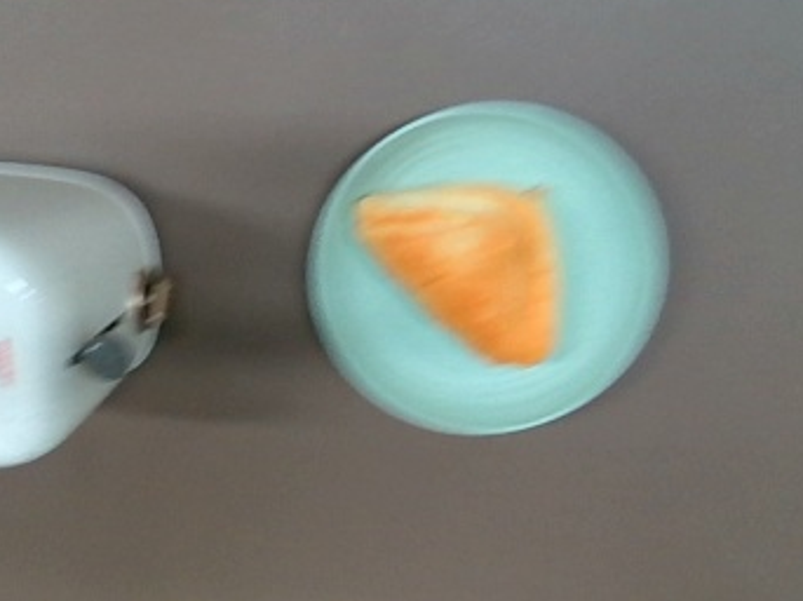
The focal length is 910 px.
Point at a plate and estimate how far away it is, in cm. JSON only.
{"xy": [402, 362], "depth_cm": 57.1}
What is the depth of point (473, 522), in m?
0.61
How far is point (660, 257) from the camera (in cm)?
52.3
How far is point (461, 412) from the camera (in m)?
0.57
